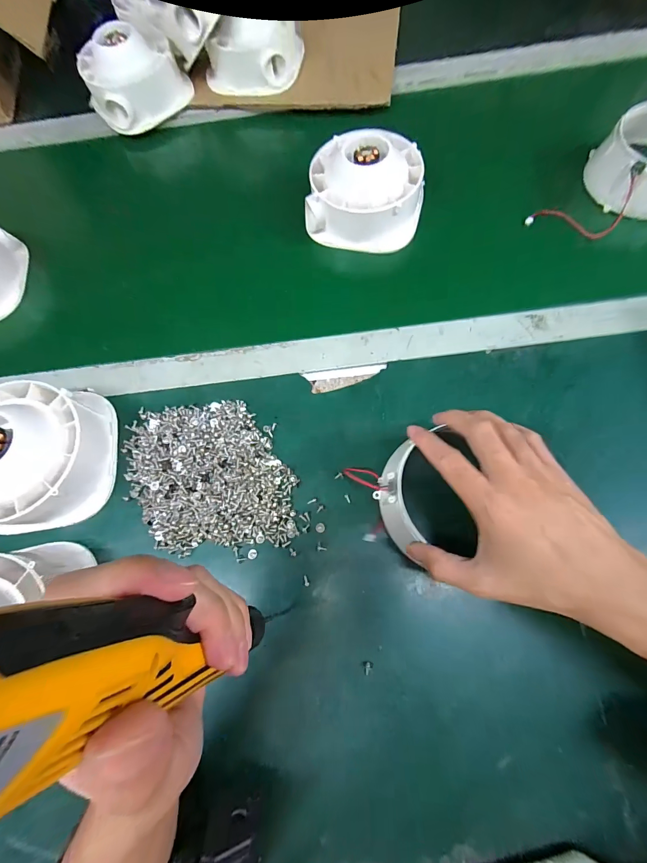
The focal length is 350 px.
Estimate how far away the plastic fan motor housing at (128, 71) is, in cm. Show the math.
Edges: (95, 30), (166, 120)
Physical span ≈ 16.1 cm
Span in the image = √((166 − 95)² + (120 − 30)²) = 115 px
Depth = focal length × physical span ÷ span in the image = 350 × 16.1 ÷ 115 = 49.0 cm
